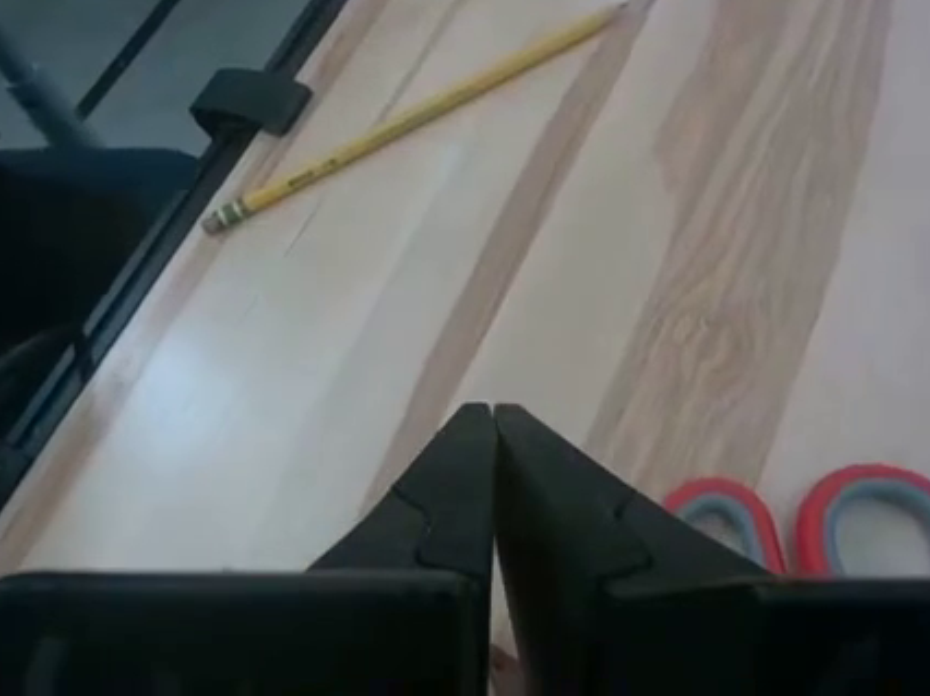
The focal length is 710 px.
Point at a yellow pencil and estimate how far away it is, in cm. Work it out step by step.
Location: (422, 118)
Edge pixels: (204, 228), (616, 12)
Size in the image = √((616 − 204)² + (228 − 12)²) = 465 px
Physical size ≈ 18.8 cm
Distance from the camera = focal length × physical size ÷ size in the image = 710 × 18.8 ÷ 465 = 28.7 cm
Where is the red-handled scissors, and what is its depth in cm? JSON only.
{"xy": [826, 522], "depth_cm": 17.2}
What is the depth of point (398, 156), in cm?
28.3
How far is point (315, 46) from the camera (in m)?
0.330
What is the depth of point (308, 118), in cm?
30.9
